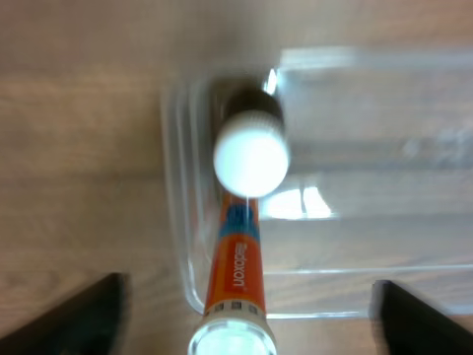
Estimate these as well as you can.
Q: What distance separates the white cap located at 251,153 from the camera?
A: The white cap located at 251,153 sits about 0.116 m away.
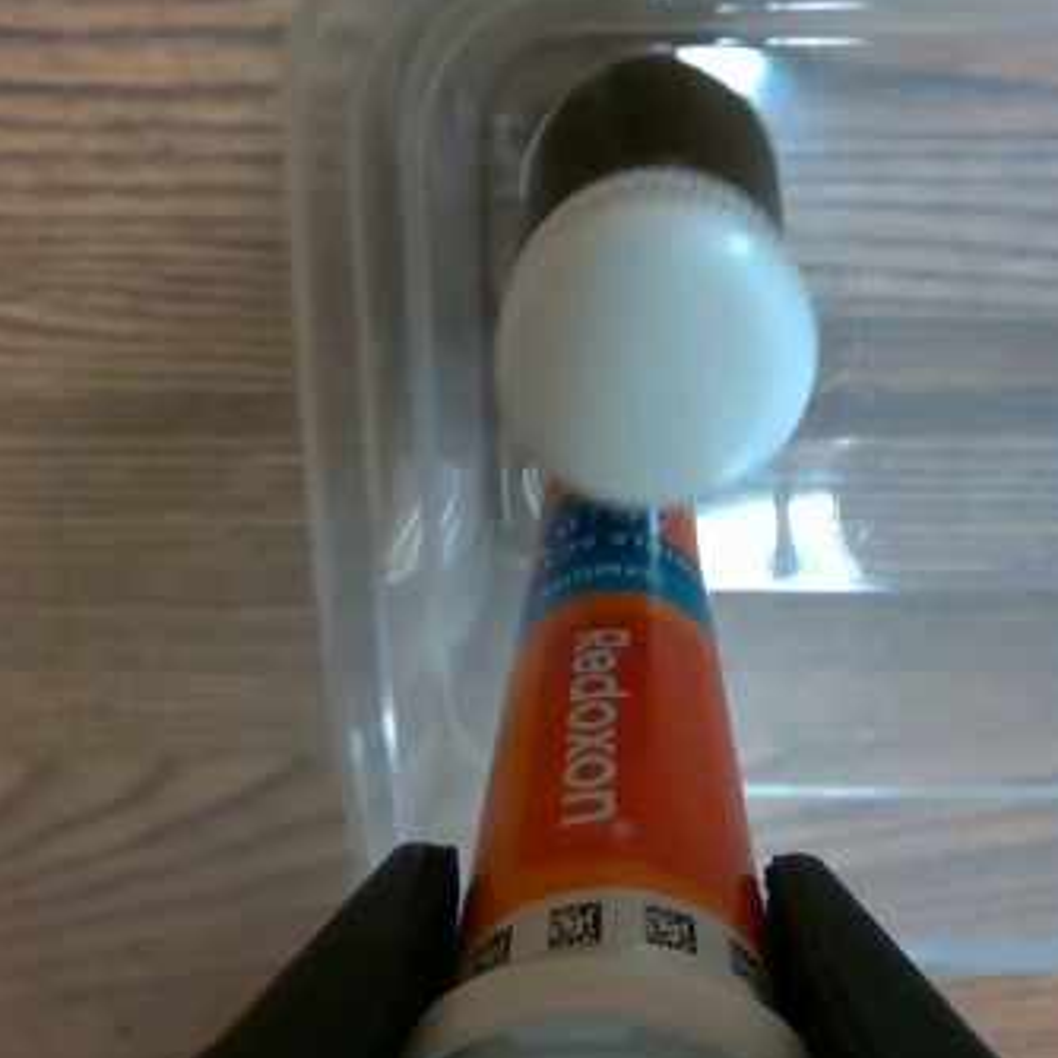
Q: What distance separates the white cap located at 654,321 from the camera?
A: The white cap located at 654,321 sits about 0.087 m away.
